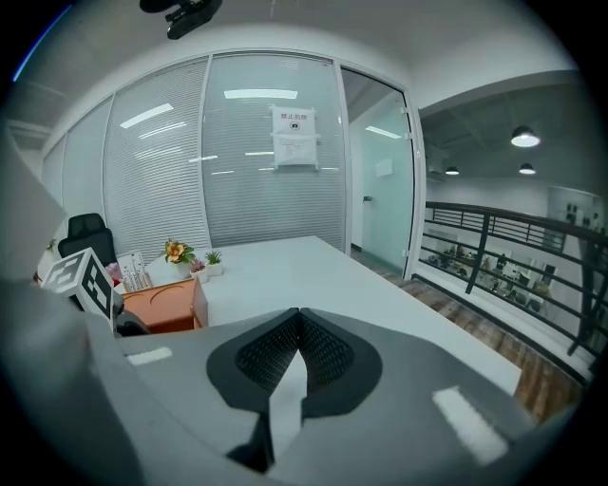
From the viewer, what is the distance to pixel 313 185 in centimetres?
100.3

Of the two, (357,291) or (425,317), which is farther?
(357,291)

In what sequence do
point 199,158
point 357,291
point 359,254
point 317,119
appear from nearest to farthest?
point 357,291
point 199,158
point 317,119
point 359,254

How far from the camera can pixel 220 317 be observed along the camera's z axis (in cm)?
25.9

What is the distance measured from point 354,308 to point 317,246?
43.8 centimetres

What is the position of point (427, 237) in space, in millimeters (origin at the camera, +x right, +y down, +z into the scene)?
(1518, -33, 1429)

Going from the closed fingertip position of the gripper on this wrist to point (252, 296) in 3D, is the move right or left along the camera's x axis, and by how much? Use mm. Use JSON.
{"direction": "left", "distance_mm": 120}

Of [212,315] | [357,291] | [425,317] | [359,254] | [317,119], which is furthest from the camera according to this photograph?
[359,254]

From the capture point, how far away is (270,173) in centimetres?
91.4

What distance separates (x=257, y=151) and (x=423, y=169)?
1637 millimetres

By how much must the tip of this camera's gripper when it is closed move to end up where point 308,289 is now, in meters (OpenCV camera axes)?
(0.020, 0.073, 0.247)

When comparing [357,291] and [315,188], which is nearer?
[357,291]

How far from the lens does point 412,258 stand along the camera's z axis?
144.3cm

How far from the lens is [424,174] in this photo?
1.203 metres

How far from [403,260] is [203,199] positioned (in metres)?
2.069

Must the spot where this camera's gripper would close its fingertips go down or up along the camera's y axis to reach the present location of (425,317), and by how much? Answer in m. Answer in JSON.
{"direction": "down", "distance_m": 0.098}

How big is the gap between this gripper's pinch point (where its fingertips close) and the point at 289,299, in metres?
0.230

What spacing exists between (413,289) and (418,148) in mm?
1532

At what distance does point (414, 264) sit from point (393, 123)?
1.695 meters

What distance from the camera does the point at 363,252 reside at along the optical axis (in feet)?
7.241

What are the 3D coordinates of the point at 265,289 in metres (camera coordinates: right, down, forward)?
(-0.100, 0.129, 0.365)

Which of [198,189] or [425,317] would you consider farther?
[198,189]

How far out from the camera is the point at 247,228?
3.183ft

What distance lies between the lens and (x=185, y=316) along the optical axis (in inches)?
7.00

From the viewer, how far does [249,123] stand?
79.0cm

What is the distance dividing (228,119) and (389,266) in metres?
2.273

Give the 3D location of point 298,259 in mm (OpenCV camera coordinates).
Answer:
(-17, 74, 550)
